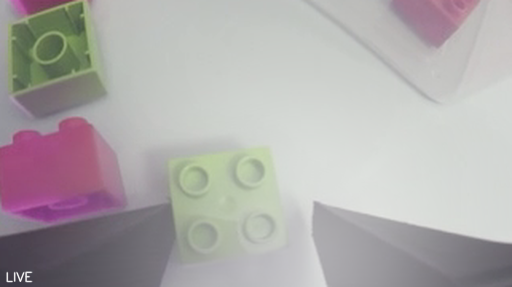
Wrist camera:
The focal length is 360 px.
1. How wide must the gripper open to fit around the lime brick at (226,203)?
About 3.1 centimetres across.
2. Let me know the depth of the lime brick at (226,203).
Maybe 10.1 centimetres.
